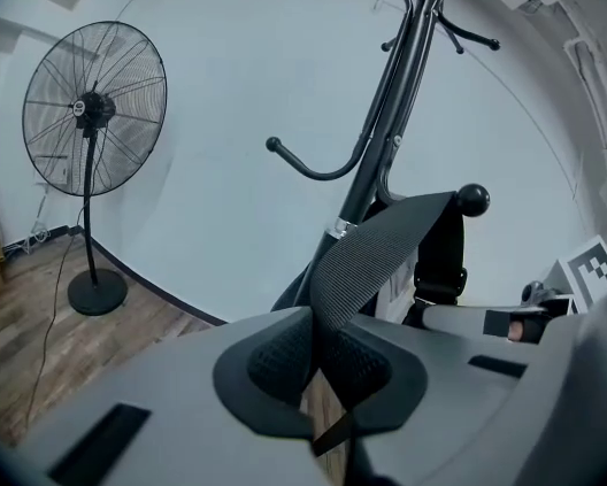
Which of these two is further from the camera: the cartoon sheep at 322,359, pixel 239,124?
cartoon sheep not visible
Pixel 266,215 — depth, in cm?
approximately 79.5 cm
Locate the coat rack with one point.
396,93
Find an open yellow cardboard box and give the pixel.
not in this picture
